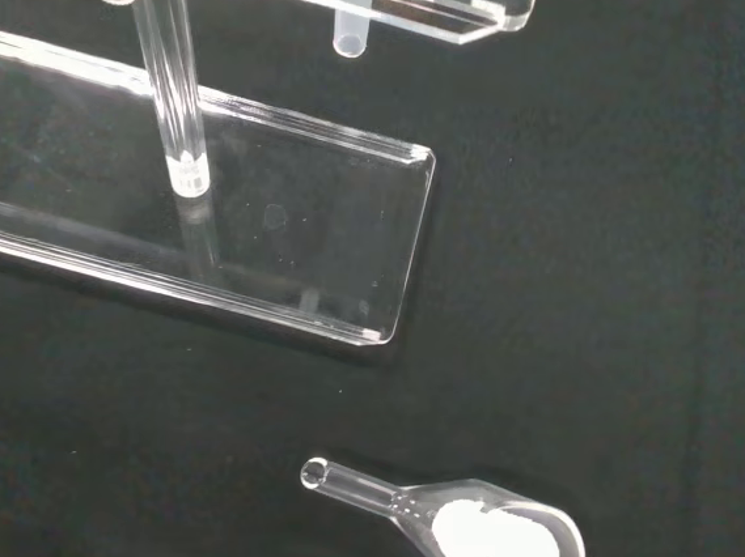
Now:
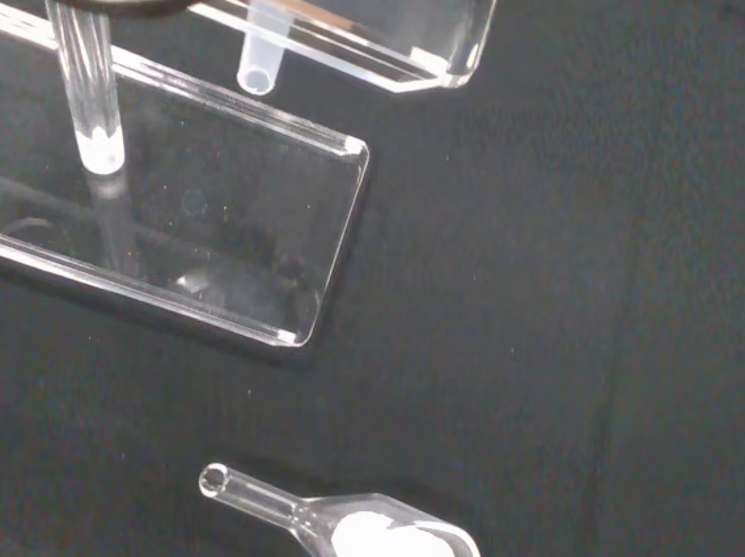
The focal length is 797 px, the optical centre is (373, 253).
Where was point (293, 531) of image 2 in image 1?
[394, 519]
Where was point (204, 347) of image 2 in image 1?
[295, 350]
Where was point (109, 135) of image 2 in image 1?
[195, 158]
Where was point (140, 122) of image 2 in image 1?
[222, 148]
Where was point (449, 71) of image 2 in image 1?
[507, 12]
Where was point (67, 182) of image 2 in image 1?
[158, 208]
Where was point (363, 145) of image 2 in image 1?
[428, 152]
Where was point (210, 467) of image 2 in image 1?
[310, 461]
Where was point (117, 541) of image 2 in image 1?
[228, 537]
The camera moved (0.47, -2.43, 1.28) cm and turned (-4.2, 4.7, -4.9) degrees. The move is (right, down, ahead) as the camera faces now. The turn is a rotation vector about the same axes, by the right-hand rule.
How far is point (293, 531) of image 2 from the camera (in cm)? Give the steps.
In image 1: (394, 519)
Lens distortion: small
Corrected for the turn = (394, 519) rotated by (4.2, -4.7, 4.9) degrees = (309, 454)
Shift in y = 454 - 531 = -77 px
Pixels from centre = 454 - 253 = 201 px
Depth = (focal length · move down - pixels from centre · move ahead) / shift = (797 · (-2.43) - 201 · 1.28) / (-77) = (-1936.71 - 257.28) / (-77) = -2193.99 / (-77) = 28.5 cm
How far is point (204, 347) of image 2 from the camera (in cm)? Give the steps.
In image 1: (295, 350)
Lens distortion: small
Corrected for the turn = (295, 350) rotated by (4.2, -4.7, 4.9) degrees = (223, 282)
Shift in y = 282 - 347 = -65 px
Pixels from centre = 282 - 253 = 29 px
Depth = (focal length · move down - pixels from centre · move ahead) / shift = (797 · (-2.43) - 29 · 1.28) / (-65) = (-1936.71 - 37.12) / (-65) = -1973.83 / (-65) = 30.4 cm
